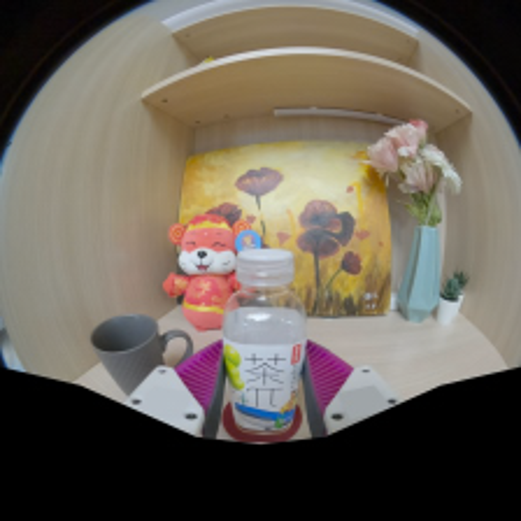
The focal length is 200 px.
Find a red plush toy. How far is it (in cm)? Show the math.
Pixel: (208, 243)
Edge pixels: (191, 323), (212, 215)
Size in the image = sqrt((212 - 191)^2 + (323 - 215)^2) = 110 px
True size: about 21.1 cm
Depth = focal length * true size / size in the image = 200 * 21.1 / 110 = 38.4 cm
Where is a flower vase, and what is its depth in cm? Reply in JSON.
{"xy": [419, 296], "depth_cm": 30.6}
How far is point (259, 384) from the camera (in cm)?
11.0
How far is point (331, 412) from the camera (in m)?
0.064
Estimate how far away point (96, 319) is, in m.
0.242
